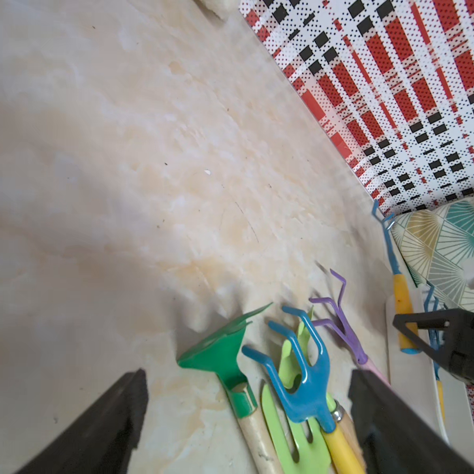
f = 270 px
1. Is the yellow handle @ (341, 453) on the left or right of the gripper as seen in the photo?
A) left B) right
B) right
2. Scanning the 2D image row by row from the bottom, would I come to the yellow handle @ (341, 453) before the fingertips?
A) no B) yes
B) yes
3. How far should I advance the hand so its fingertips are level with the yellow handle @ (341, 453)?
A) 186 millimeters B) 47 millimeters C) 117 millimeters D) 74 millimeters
D) 74 millimeters
